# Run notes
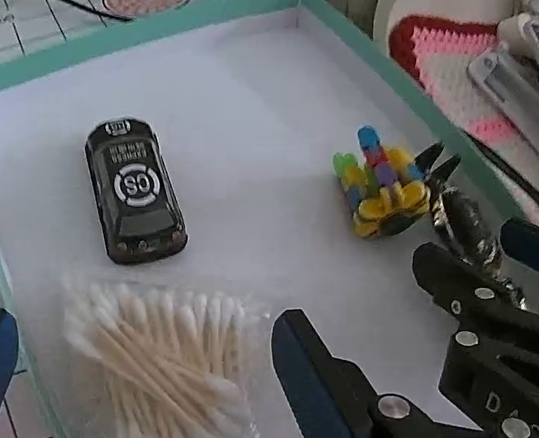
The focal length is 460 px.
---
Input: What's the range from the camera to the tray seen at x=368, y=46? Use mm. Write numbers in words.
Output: Two hundred sixty-one millimetres
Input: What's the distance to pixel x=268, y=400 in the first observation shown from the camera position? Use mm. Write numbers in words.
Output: One hundred sixty-eight millimetres
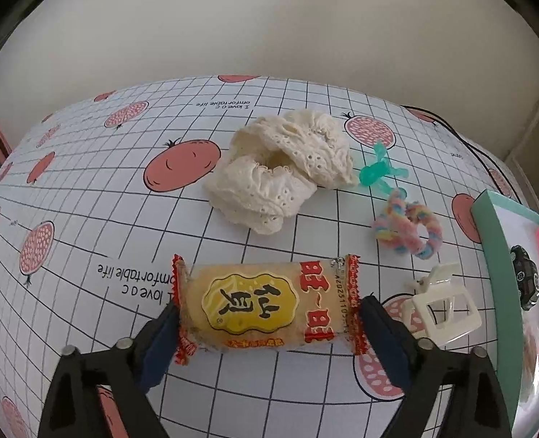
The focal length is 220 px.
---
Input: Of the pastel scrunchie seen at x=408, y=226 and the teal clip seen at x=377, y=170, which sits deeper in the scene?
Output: The teal clip
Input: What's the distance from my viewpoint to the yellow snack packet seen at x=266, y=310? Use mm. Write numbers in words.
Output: Ninety-three millimetres
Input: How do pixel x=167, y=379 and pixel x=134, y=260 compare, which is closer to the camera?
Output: Pixel x=167, y=379
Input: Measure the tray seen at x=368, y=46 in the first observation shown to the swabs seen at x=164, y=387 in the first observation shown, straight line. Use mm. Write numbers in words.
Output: Two hundred twenty-one millimetres
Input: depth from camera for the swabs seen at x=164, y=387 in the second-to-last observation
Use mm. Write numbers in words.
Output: One hundred thirty-seven millimetres
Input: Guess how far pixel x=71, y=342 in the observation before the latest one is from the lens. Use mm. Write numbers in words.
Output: One hundred thirty-seven millimetres
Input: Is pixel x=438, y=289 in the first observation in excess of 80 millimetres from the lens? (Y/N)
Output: Y
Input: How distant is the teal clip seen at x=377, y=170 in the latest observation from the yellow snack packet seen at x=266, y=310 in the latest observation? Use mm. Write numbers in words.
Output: One hundred forty-two millimetres
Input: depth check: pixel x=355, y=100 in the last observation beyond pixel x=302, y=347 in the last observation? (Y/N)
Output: Y
